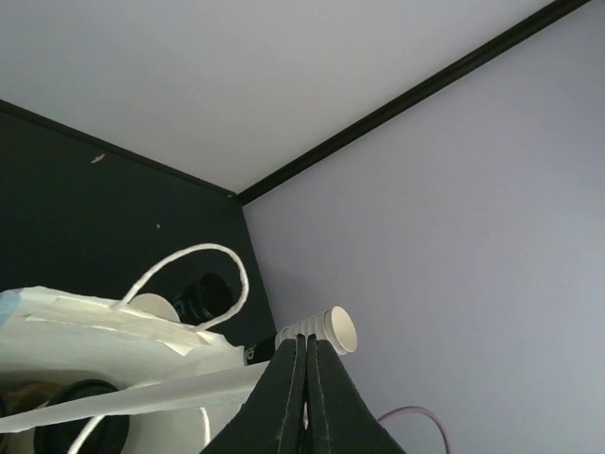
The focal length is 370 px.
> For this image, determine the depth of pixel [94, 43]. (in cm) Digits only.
53.9
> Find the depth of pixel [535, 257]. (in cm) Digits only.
71.9
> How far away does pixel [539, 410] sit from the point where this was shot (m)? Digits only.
0.675
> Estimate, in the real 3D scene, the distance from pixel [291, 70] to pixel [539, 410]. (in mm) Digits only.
785
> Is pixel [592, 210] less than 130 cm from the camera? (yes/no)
Yes.
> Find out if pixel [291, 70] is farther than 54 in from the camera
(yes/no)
No.
